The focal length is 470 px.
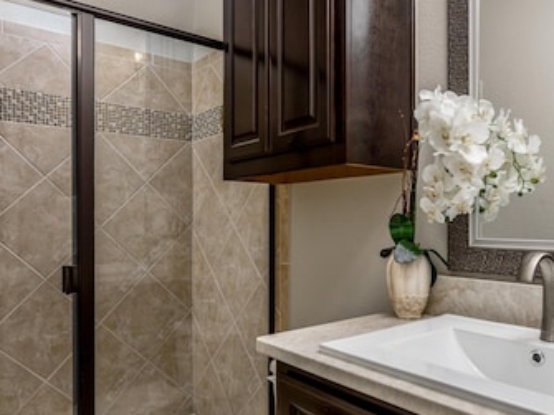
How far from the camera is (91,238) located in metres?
1.97

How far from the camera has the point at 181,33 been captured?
219cm

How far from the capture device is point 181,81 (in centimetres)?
232

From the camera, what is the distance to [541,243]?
103cm

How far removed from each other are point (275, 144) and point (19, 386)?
1.61 m

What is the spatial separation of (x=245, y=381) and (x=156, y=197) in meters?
0.95

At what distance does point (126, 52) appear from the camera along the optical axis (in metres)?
2.13

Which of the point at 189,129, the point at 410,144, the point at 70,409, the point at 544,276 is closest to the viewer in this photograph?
the point at 544,276

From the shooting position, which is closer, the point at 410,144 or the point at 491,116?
the point at 491,116

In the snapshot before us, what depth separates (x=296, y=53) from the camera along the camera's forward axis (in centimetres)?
125

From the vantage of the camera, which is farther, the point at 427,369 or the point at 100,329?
the point at 100,329

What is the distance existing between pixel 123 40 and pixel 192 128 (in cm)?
49

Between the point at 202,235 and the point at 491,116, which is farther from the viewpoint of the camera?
the point at 202,235

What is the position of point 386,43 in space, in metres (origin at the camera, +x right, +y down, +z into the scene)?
(0.29, -0.42, 1.20)

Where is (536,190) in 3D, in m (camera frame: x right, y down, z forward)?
(0.62, -0.04, 1.07)

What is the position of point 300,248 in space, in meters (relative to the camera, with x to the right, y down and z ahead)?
(0.09, 0.15, 1.69)

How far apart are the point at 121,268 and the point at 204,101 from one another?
34.1 inches

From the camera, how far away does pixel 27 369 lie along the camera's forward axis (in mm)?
2067

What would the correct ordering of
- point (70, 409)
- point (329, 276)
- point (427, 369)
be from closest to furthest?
point (427, 369), point (329, 276), point (70, 409)

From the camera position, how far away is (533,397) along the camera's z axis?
59cm

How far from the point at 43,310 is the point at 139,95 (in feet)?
3.38

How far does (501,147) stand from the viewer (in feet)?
3.51

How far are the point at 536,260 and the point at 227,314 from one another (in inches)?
61.5
